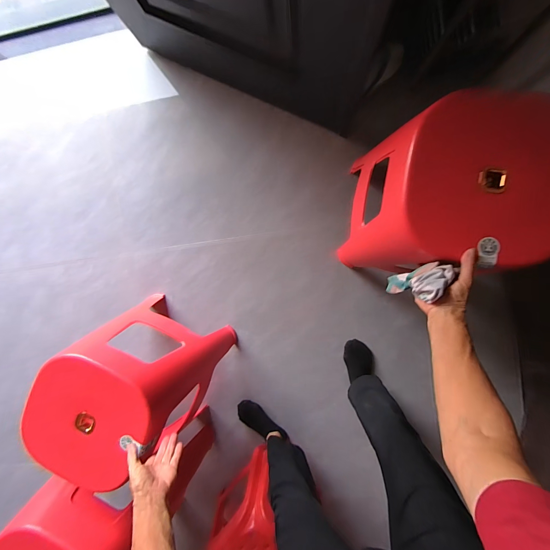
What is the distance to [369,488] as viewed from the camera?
3.060 ft

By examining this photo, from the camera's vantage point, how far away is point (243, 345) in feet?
3.394

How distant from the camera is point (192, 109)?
3.203ft

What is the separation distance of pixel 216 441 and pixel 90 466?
1.550 feet

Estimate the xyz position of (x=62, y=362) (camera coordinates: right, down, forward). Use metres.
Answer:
(-0.485, 0.199, 0.654)

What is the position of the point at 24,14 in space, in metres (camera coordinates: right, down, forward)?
(-0.963, -0.999, 1.100)

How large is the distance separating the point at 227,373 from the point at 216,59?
103.6 centimetres

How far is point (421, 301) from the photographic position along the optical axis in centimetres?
49.6

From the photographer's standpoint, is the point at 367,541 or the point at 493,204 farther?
the point at 367,541

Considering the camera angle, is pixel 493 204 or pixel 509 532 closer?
pixel 509 532

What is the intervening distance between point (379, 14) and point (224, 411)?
1162mm

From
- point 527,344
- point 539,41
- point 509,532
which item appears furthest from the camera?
point 527,344

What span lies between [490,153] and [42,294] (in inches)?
55.40

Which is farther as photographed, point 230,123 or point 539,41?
point 230,123

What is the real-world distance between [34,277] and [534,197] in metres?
1.496

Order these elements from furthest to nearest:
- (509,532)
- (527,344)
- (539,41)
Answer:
(527,344) → (539,41) → (509,532)

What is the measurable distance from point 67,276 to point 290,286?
840 millimetres

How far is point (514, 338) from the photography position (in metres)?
0.939

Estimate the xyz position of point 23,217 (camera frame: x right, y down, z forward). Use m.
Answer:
(-0.986, -0.225, 1.122)

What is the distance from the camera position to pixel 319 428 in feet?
3.330

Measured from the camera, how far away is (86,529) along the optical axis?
648 millimetres

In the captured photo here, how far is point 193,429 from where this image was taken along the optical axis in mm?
998

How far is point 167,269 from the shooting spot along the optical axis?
1050 mm
